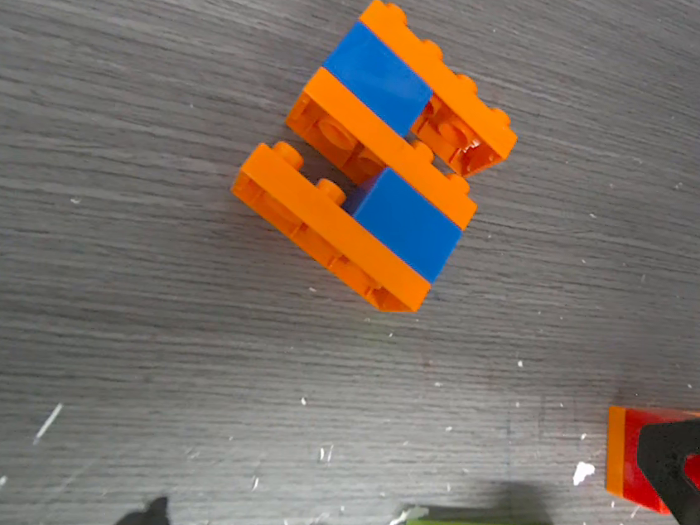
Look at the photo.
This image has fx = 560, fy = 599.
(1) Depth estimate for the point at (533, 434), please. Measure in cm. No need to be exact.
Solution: Somewhere near 21 cm.
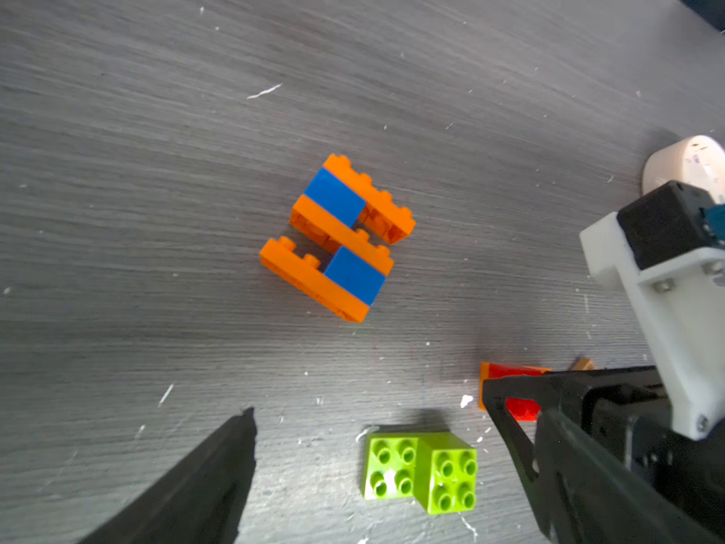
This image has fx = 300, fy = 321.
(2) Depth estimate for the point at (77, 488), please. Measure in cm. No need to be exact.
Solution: Somewhere near 15 cm.
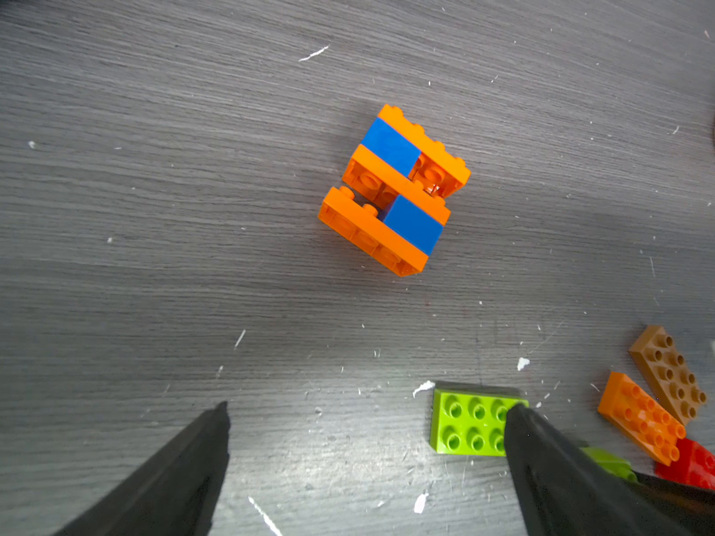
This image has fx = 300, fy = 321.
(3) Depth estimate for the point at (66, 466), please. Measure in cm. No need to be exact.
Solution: Somewhere near 14 cm.
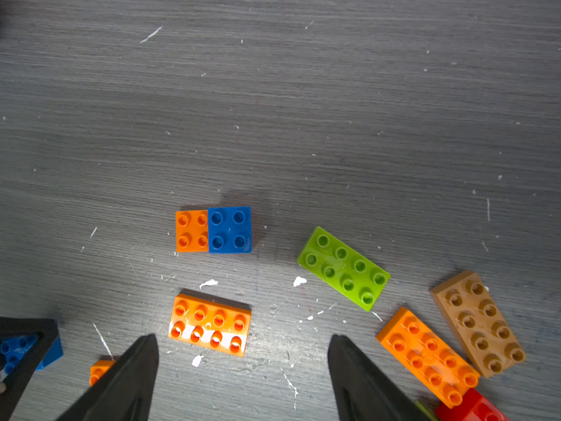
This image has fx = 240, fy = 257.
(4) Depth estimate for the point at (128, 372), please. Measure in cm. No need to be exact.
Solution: Somewhere near 7 cm.
